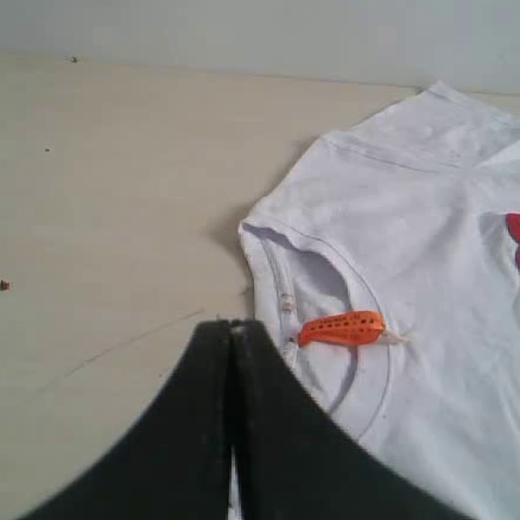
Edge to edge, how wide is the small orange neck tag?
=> 1.7 cm.
